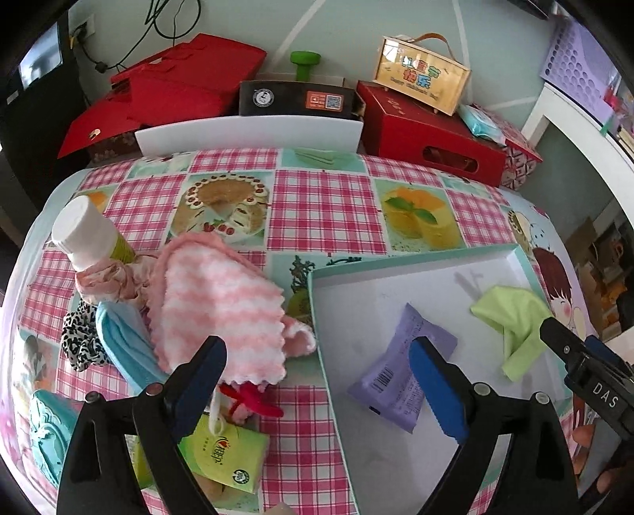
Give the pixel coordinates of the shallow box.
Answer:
(317, 317)

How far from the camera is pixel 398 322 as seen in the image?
208 millimetres

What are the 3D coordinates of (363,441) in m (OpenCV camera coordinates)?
(0.038, 0.133, 0.155)

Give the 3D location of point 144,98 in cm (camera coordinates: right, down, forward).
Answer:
(-29.4, -29.9, 25.4)

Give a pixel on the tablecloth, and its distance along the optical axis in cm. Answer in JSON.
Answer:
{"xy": [325, 202], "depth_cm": 27.6}

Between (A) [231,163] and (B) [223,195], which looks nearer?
(B) [223,195]

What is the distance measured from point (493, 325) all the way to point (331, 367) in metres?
0.187

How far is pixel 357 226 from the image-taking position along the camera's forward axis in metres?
0.262

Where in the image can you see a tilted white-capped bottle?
(83, 233)

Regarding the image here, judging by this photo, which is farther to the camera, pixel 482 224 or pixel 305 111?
pixel 305 111

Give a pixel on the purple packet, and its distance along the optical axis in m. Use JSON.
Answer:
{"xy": [400, 376], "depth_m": 0.168}

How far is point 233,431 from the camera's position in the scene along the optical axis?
135 mm

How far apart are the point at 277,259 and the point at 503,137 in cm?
57.9

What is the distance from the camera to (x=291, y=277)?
8.87 inches

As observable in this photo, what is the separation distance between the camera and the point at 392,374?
0.168 m

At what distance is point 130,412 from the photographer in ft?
0.174

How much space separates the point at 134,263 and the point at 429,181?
39.0cm

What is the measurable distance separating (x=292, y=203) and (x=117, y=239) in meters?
0.192

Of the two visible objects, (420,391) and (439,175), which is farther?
(439,175)

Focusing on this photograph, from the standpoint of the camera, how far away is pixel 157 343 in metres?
0.139

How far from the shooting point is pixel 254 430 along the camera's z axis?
0.154 meters
